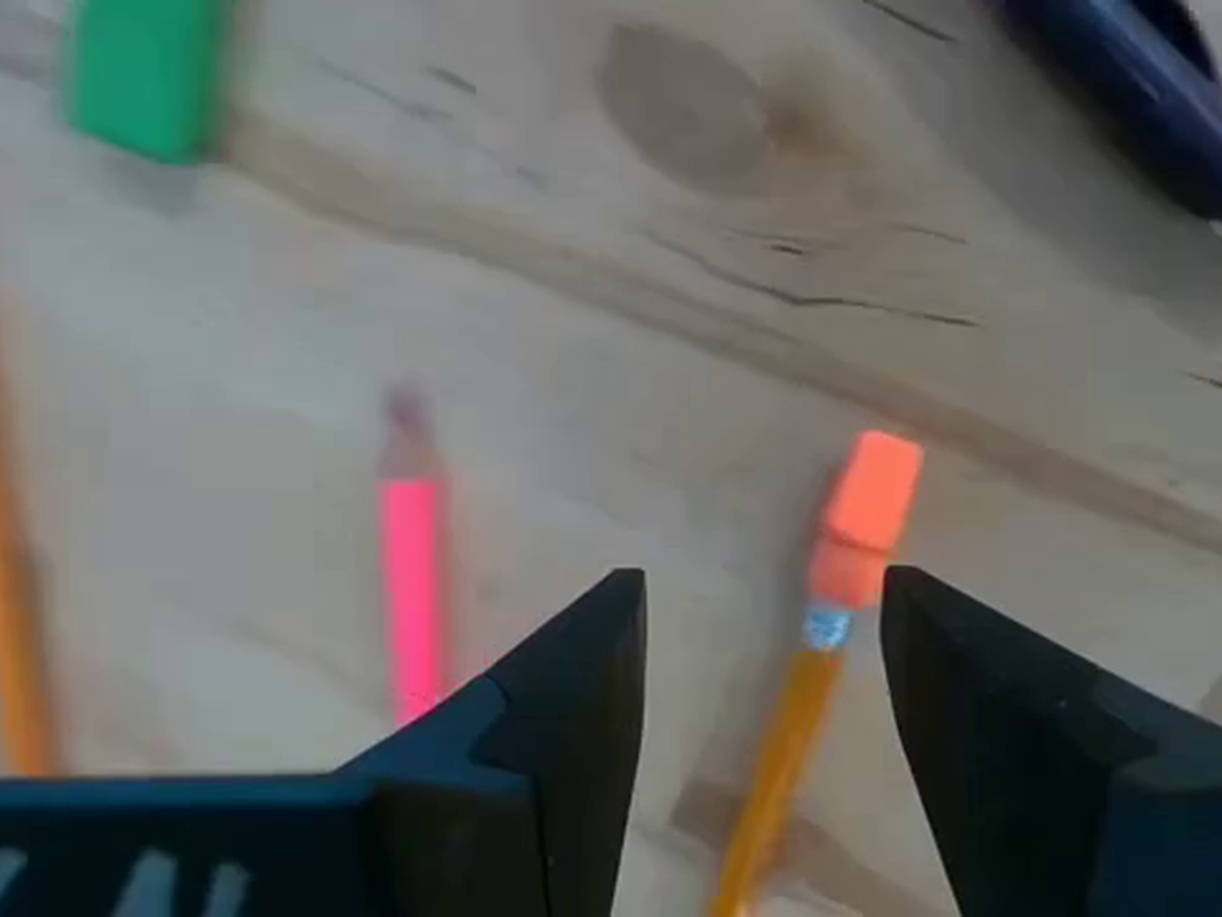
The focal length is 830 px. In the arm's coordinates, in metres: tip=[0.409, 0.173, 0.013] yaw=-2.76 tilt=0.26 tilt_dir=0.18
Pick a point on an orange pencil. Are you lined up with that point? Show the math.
Orange pencil: at (831, 592)
Spot straight below the gripper: (794, 549)
Gap right in the image ≈ 0.006 m
Gap up in the image ≈ -0.006 m
Image right, in the arm's axes = (cos(yaw), sin(yaw)) = (cos(-2.76), sin(-2.76)) = (-0.928, -0.372)
Image up, in the arm's axes = (-sin(yaw), cos(yaw)) = (0.372, -0.928)
Move = gap right × image right + gap up × image up = 0.006 × (-0.928, -0.372) + (-0.006) × (0.372, -0.928) = (-0.008, 0.003) m
Target = tip + move = (0.409, 0.173) + (-0.008, 0.003) = (0.401, 0.176) m
Distance to move = √((-0.008)² + 0.003²) = 0.009 m
Lined up (within 0.02 m)? 0.009 < 0.02, so yes
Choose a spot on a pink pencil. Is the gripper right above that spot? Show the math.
Pink pencil: at (406, 566)
Spot straight below the gripper: (794, 549)
Gap right in the image ≈ -0.064 m
Gap up in the image ≈ -0.009 m
Image right, in the arm's axes = (cos(yaw), sin(yaw)) = (cos(-2.76), sin(-2.76)) = (-0.928, -0.372)
Image up, in the arm's axes = (-sin(yaw), cos(yaw)) = (0.372, -0.928)
Move = gap right × image right + gap up × image up = -0.064 × (-0.928, -0.372) + (-0.009) × (0.372, -0.928) = (0.056, 0.032) m
Target = tip + move = (0.409, 0.173) + (0.056, 0.032) = (0.465, 0.205) m
Distance to move = √(0.056² + 0.032²) = 0.064 m
Lined up (within 0.02 m)? 0.064 ≥ 0.02, so no
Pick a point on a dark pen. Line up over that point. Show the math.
Dark pen: at (1164, 115)
Spot straight below the gripper: (794, 549)
Gap right in the image ≈ 0.041 m
Gap up in the image ≈ 0.060 m
Image right, in the arm's axes = (cos(yaw), sin(yaw)) = (cos(-2.76), sin(-2.76)) = (-0.928, -0.372)
Image up, in the arm's axes = (-sin(yaw), cos(yaw)) = (0.372, -0.928)
Move = gap right × image right + gap up × image up = 0.041 × (-0.928, -0.372) + 0.060 × (0.372, -0.928) = (-0.016, -0.071) m
Target = tip + move = (0.409, 0.173) + (-0.016, -0.071) = (0.393, 0.102) m
Distance to move = √((-0.016)² + (-0.071)²) = 0.073 m
Lined up before the move (within 0.02 m)? 0.073 ≥ 0.02, so no
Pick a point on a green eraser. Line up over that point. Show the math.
Green eraser: at (154, 64)
Spot straight below the gripper: (794, 549)
Gap right in the image ≈ -0.094 m
Gap up in the image ≈ 0.068 m
Image right, in the arm's axes = (cos(yaw), sin(yaw)) = (cos(-2.76), sin(-2.76)) = (-0.928, -0.372)
Image up, in the arm's axes = (-sin(yaw), cos(yaw)) = (0.372, -0.928)
Move = gap right × image right + gap up × image up = -0.094 × (-0.928, -0.372) + 0.068 × (0.372, -0.928) = (0.113, -0.028) m
Target = tip + move = (0.409, 0.173) + (0.113, -0.028) = (0.522, 0.145) m
Distance to move = √(0.113² + (-0.028)²) = 0.116 m
Lined up before the move (within 0.02 m)? 0.116 ≥ 0.02, so no
